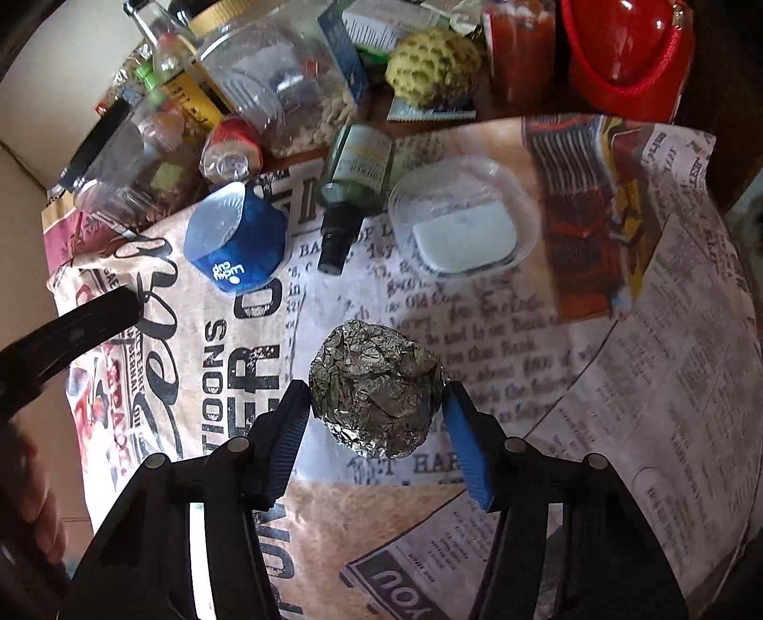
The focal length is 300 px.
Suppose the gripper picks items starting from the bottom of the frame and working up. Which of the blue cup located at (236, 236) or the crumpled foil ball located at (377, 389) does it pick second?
the blue cup
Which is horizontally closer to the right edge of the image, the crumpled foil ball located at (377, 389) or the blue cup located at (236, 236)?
the crumpled foil ball
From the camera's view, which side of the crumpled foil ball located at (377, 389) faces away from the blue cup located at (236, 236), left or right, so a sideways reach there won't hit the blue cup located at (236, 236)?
right
